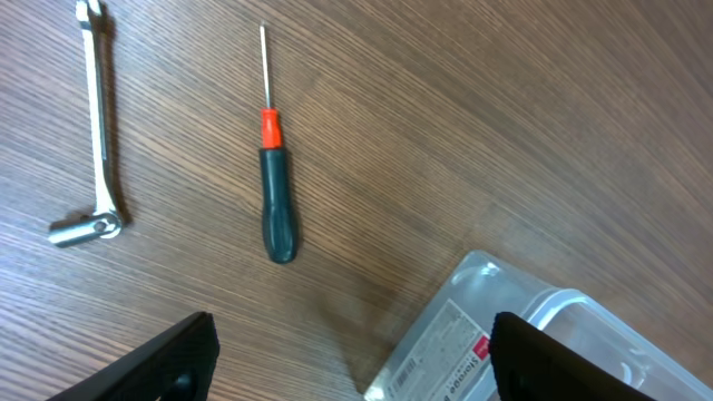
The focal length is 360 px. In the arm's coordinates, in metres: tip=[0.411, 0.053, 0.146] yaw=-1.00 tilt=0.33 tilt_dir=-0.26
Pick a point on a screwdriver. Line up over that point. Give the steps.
Screwdriver: at (279, 212)
Going straight down, the gripper lands at: (297, 197)
Error right in the image: about -0.013 m
Error up in the image: about -0.005 m
Image right, in the arm's axes = (cos(yaw), sin(yaw)) = (cos(-1.00), sin(-1.00)) = (0.540, -0.841)
Image up, in the arm's axes = (-sin(yaw), cos(yaw)) = (0.841, 0.540)
Move = error right * image right + error up * image up = -0.013 * (0.540, -0.841) + (-0.005) * (0.841, 0.540) = (-0.011, 0.008) m
Goal = tip + move = (0.411, 0.053) + (-0.011, 0.008) = (0.400, 0.061) m
Length of the move = sqrt((-0.011)^2 + 0.008^2) = 0.014 m
Lined up already (within 0.02 m)? 0.014 < 0.02, so yes
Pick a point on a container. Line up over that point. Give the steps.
Container: at (437, 368)
Going straight down, the gripper lands at: (297, 197)
Error right in the image: about 0.082 m
Error up in the image: about -0.105 m
Image right, in the arm's axes = (cos(yaw), sin(yaw)) = (cos(-1.00), sin(-1.00)) = (0.540, -0.841)
Image up, in the arm's axes = (-sin(yaw), cos(yaw)) = (0.841, 0.540)
Move = error right * image right + error up * image up = 0.082 * (0.540, -0.841) + (-0.105) * (0.841, 0.540) = (-0.044, -0.126) m
Goal = tip + move = (0.411, 0.053) + (-0.044, -0.126) = (0.367, -0.073) m
Length of the move = sqrt((-0.044)^2 + (-0.126)^2) = 0.133 m
Lined up already (within 0.02 m)? 0.133 >= 0.02, so no
